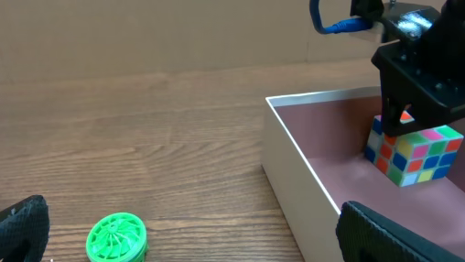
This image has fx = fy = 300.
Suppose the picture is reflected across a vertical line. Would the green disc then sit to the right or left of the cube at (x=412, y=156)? right
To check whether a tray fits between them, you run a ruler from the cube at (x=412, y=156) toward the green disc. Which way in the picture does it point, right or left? left
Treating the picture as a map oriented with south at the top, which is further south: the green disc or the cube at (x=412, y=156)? the cube
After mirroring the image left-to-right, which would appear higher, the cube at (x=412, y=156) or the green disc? the cube
